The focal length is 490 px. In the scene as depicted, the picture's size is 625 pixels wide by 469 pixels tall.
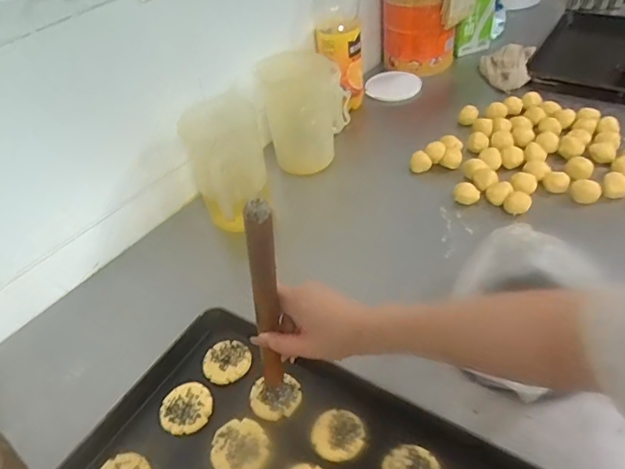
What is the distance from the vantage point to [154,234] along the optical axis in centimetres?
82.4

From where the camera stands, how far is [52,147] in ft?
2.549

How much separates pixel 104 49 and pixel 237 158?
25.9 centimetres

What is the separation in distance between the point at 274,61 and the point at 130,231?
0.392 m

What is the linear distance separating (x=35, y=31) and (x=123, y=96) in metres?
0.145

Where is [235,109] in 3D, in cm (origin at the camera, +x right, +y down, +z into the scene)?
(-12.8, -20.7, 81.6)

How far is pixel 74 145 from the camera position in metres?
0.790

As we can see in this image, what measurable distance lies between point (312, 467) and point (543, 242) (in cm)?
44.0

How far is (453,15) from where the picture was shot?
3.770ft

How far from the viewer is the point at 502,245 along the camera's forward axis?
715mm

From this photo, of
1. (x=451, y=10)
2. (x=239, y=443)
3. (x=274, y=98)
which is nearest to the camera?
(x=239, y=443)

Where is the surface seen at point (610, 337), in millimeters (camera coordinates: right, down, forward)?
(207, 71, 341)

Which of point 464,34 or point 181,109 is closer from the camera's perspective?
point 181,109

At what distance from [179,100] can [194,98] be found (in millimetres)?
38

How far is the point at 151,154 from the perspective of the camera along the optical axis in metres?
0.856

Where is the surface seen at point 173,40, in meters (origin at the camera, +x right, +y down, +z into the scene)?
(-0.228, -0.317, 0.804)

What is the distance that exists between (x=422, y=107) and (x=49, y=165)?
81.6 cm

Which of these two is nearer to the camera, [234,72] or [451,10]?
[234,72]

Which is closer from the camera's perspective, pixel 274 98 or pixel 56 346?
pixel 56 346

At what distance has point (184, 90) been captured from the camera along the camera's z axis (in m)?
0.837

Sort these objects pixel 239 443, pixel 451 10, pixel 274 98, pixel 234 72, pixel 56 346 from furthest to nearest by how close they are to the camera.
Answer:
pixel 451 10 → pixel 234 72 → pixel 274 98 → pixel 56 346 → pixel 239 443

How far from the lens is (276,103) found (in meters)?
0.890

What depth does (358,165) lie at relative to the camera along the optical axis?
100.7cm
